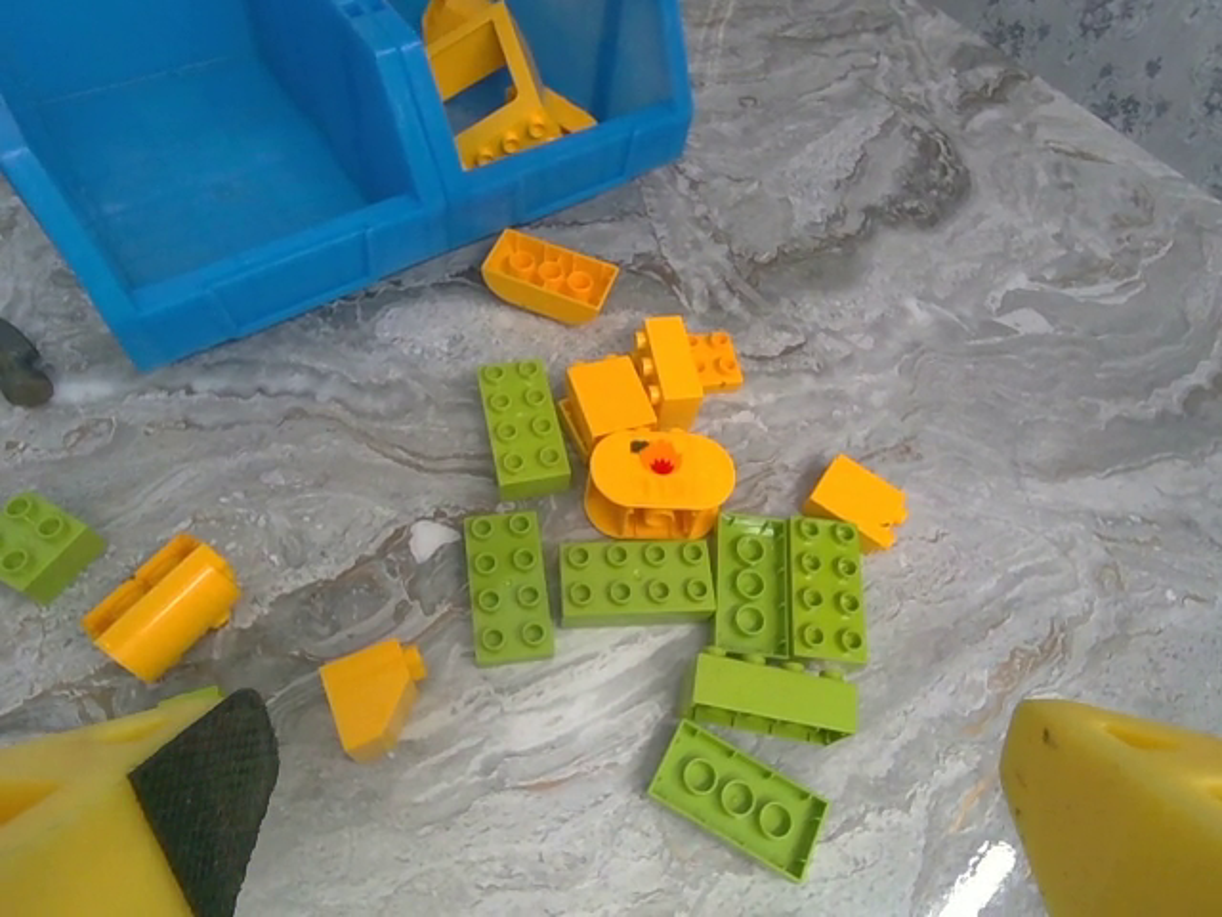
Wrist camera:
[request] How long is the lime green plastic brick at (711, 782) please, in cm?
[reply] Estimated 6.4 cm.
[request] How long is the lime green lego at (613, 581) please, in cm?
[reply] Estimated 6.2 cm.
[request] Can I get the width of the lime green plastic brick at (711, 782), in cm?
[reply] Something like 3.2 cm.
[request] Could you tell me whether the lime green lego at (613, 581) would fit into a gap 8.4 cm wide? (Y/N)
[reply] Y
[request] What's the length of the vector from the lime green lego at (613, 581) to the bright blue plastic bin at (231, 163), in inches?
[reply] Approximately 12.8 in.
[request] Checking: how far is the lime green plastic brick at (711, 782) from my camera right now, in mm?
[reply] It's about 285 mm away.
